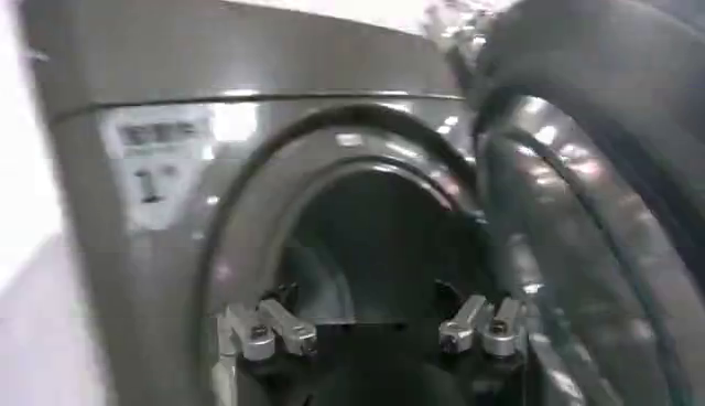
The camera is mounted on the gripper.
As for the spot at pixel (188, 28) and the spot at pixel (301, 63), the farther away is the spot at pixel (301, 63).
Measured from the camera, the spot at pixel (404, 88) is 25.3 inches away.
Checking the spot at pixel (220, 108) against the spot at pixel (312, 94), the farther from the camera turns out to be the spot at pixel (312, 94).
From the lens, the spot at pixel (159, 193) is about 14.4 inches away.
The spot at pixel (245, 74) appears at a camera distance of 18.2 inches.
